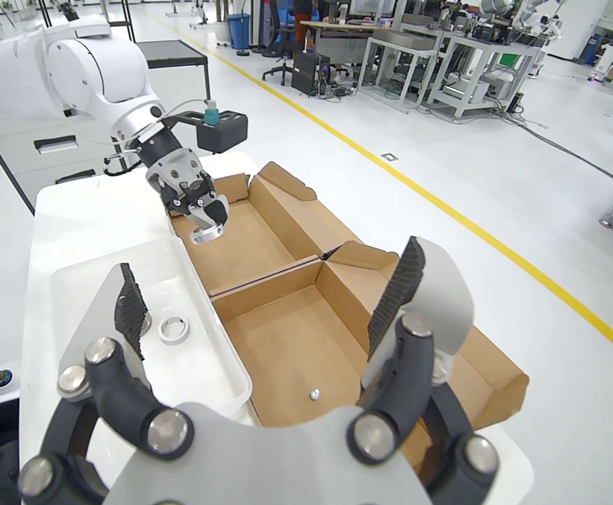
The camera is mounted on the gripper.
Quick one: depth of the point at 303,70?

about 3.37 m

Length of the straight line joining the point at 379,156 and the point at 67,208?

about 2.34 m

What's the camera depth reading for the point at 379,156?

about 2.46 m

